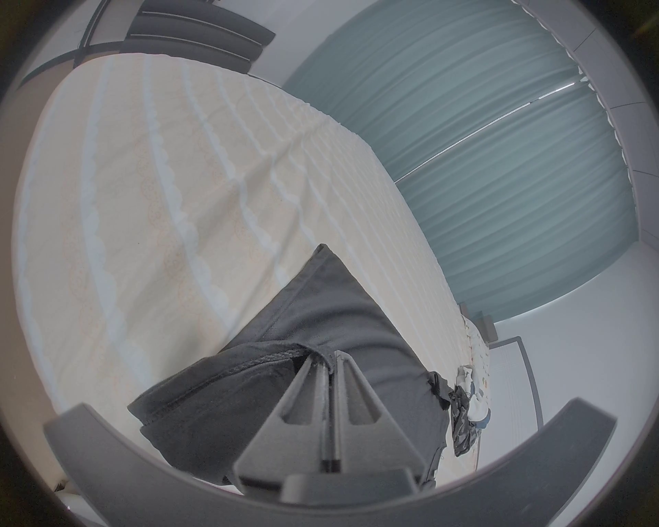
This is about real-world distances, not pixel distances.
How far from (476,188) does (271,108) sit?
1.55 m

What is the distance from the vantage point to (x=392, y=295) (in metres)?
0.36

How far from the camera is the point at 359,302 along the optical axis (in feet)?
0.82

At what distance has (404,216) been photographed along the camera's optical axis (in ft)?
2.81

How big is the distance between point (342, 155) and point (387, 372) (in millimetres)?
588

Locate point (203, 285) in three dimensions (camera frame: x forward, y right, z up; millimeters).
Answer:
(125, -101, -17)

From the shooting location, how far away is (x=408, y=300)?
1.389 feet

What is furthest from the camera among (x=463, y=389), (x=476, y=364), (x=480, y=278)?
(x=480, y=278)

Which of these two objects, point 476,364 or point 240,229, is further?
point 476,364

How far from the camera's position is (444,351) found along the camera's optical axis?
537 millimetres

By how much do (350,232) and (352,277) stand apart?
0.11 metres

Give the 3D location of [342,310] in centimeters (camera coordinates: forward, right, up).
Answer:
(21.9, 1.7, -5.9)

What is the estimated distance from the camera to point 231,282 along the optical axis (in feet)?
0.47

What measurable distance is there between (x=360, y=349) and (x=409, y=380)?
16.6 cm

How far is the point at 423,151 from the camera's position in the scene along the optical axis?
3.897 feet

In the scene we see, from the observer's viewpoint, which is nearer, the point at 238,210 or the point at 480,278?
the point at 238,210

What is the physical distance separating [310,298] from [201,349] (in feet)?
0.38

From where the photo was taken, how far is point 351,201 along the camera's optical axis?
404mm

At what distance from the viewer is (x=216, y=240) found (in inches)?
5.69

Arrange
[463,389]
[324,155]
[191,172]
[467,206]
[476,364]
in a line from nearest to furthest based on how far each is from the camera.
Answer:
[191,172] → [324,155] → [463,389] → [476,364] → [467,206]

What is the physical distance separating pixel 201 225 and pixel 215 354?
107 millimetres

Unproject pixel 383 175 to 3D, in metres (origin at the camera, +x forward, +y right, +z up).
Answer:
(0.936, 0.314, 0.509)

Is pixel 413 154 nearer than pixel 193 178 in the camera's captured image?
No
